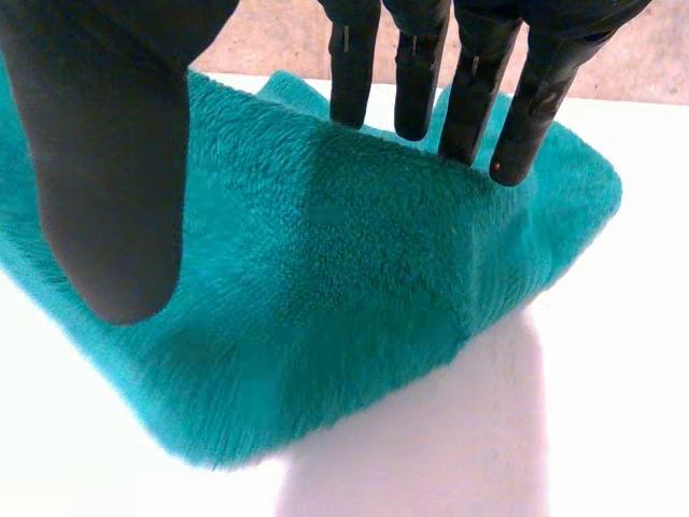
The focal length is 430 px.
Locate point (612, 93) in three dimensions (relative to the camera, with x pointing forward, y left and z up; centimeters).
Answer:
(59.1, -38.2, 22.8)

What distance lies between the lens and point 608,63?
22.61 inches

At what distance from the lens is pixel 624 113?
21.86 inches

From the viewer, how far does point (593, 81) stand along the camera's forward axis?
0.590 meters

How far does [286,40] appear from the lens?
675 mm

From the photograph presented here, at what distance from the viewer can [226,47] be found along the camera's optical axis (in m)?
0.705

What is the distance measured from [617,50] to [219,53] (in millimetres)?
600

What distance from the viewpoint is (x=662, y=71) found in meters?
0.563

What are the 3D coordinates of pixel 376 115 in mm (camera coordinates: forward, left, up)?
(548, -46, 180)

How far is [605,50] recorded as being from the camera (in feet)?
1.862

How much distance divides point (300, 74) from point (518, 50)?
33.3cm

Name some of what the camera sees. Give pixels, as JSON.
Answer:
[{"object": "towel", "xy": [356, 280]}]

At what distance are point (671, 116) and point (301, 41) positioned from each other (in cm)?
53.1

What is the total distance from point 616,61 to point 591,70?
0.098 ft

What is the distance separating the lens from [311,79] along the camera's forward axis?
2.284 ft
